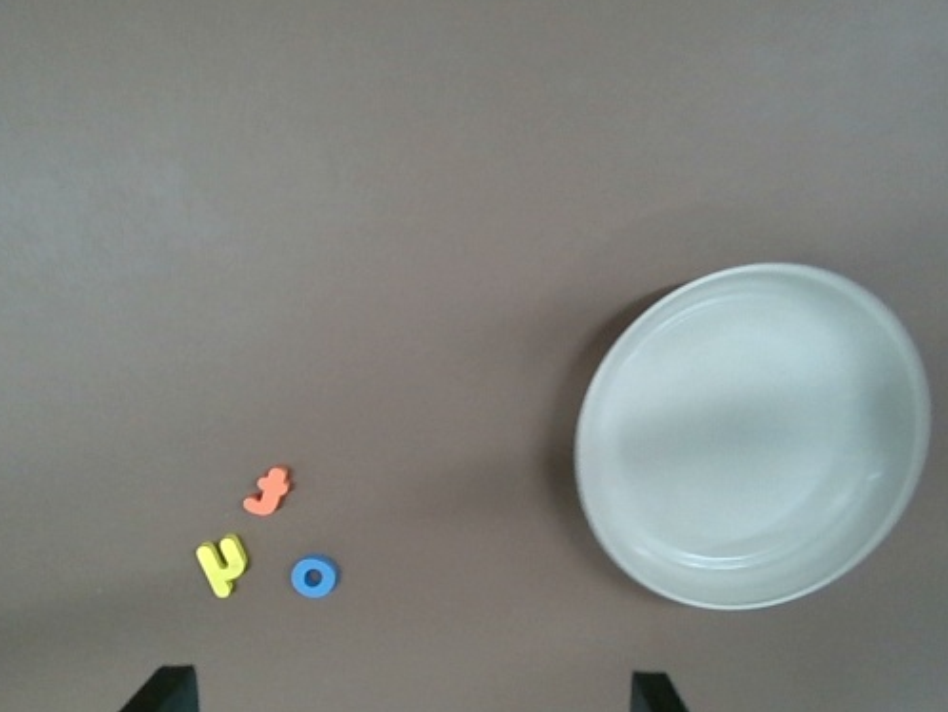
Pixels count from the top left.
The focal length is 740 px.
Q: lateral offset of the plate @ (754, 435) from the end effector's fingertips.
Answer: About 17.7 centimeters to the right, I think.
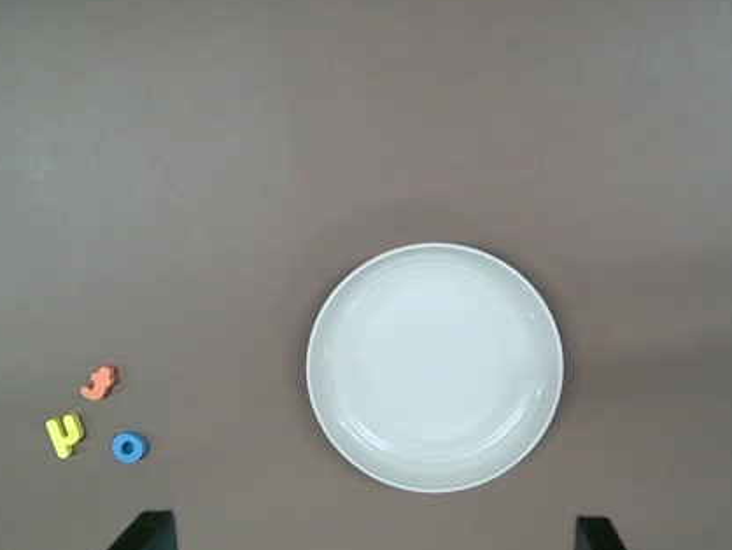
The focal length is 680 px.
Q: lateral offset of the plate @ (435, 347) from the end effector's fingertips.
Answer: About 2.1 centimeters to the right, I think.
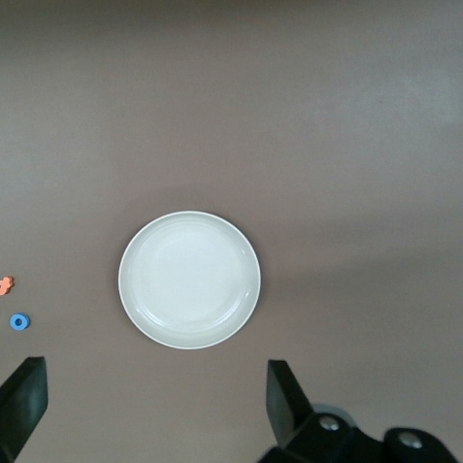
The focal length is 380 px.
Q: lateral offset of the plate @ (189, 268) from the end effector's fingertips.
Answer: About 2.1 centimeters to the right, I think.
